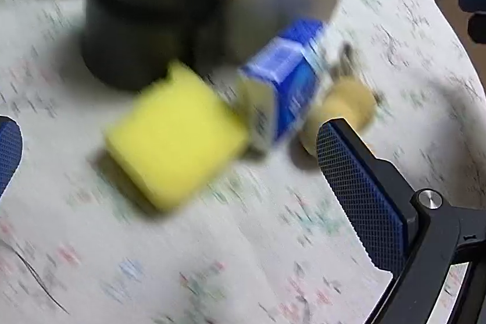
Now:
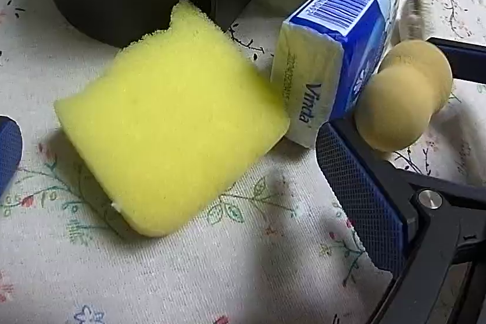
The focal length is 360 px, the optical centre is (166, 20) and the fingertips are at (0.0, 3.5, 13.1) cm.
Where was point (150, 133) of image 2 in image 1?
[163, 148]
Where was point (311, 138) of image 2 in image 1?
[266, 145]
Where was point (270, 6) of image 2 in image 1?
[236, 57]
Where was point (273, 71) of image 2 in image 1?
[236, 103]
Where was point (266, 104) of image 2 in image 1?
[234, 125]
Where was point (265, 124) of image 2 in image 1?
[235, 138]
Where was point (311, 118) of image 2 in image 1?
[265, 133]
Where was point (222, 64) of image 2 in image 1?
[204, 101]
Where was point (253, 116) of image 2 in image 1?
[226, 133]
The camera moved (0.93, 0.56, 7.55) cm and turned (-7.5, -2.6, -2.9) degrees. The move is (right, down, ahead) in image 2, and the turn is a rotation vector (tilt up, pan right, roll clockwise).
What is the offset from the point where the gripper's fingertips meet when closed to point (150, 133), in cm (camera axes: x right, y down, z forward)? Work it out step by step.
Same point in image 1: (163, 148)
Lens distortion: too large to triangulate
Depth by eye ≈ 10.5 cm
Right of the camera = (x - centre x) * depth / focal length = (150 - 166) * 10.5 / 360 = -0.5 cm
Down from the camera = (y - centre y) * depth / focal length = (133 - 20) * 10.5 / 360 = 3.3 cm
Offset = (right, down, depth) - fingertips = (-0.5, 3.3, 10.5) - (0.0, 3.5, 13.1) = (-0.5, -0.2, -2.6) cm
If I closed now, would that point be between the fingertips? yes
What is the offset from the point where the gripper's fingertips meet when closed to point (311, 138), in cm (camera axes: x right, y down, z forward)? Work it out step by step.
Same point in image 1: (266, 145)
Lens distortion: large, but it mostly cancels out here
With the camera's turn undone = (266, 145) rotated by (7.5, 2.6, 2.9) degrees = (275, 101)
Parallax in y = 101 - 138 = -37 px
Pixels from centre = 101 - 20 = 81 px
Depth = (focal length * move down - pixels from centre * move ahead) / parallax = (360 * 0.56 - 81 * 7.55) / (-37) = (201.6 - 611.55) / (-37) = -409.95 / (-37) = 11.1 cm
Right of the camera ≈ 5.0 cm
Down from the camera ≈ 4.0 cm
Offset = (right, down, depth) - fingertips = (5.0, 4.0, 11.1) - (0.0, 3.5, 13.1) = (5.0, 0.5, -2.0) cm
If I closed now, would that point be between the fingertips? maybe
